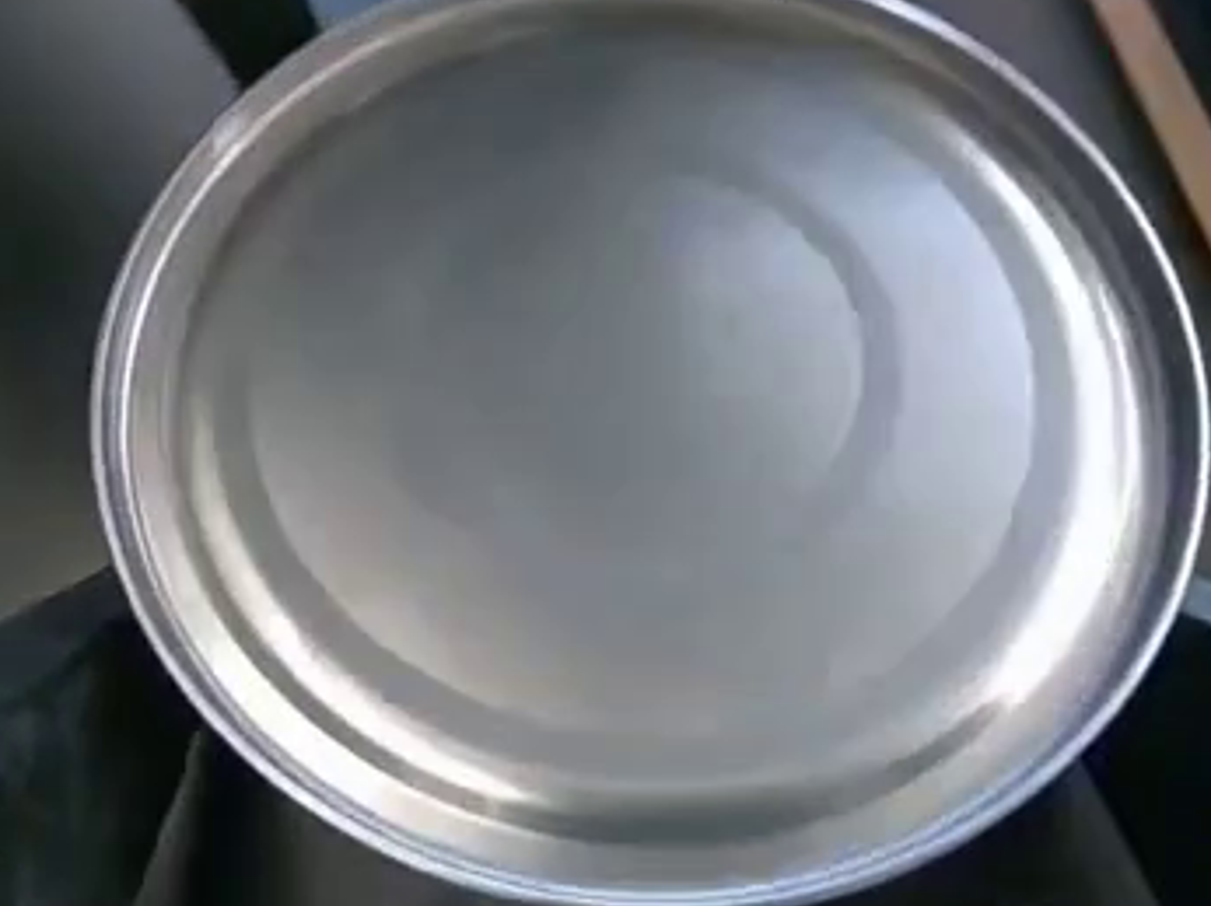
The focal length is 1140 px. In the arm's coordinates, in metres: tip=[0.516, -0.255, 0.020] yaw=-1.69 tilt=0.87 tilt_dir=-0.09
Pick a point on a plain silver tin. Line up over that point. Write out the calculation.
Plain silver tin: pixel (656, 425)
Where the gripper would land: (659, 605)
Gap right in the picture ~ -0.001 m
Gap up in the picture ~ 0.006 m
Picture right, in the arm's axes = (cos(yaw), sin(yaw)) = (cos(-1.69), sin(-1.69)) = (-0.119, -0.993)
Picture up, in the arm's axes = (-sin(yaw), cos(yaw)) = (0.993, -0.119)
Move = gap right * picture right + gap up * picture up = -0.001 * (-0.119, -0.993) + 0.006 * (0.993, -0.119) = (0.006, 0.000) m
Goal = tip + move = (0.516, -0.255) + (0.006, 0.000) = (0.522, -0.255) m
Distance to move = sqrt(0.006**2 + 0.000**2) = 0.006 m
Lined up to begin with (within 0.02 m)? 0.006 < 0.02, so yes
